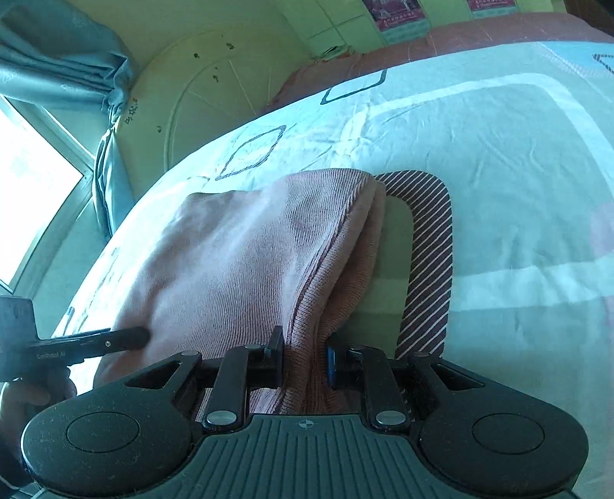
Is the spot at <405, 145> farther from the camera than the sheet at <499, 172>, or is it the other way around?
Between the spot at <405, 145> and the sheet at <499, 172>, the greater distance from the camera belongs to the spot at <405, 145>.
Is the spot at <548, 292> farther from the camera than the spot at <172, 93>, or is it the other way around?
Between the spot at <548, 292> and the spot at <172, 93>, the greater distance from the camera belongs to the spot at <172, 93>.
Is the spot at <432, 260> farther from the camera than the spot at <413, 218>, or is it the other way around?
Between the spot at <432, 260> and the spot at <413, 218>, the greater distance from the camera belongs to the spot at <413, 218>.
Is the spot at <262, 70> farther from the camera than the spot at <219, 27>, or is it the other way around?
Between the spot at <262, 70> and the spot at <219, 27>, the greater distance from the camera belongs to the spot at <262, 70>.
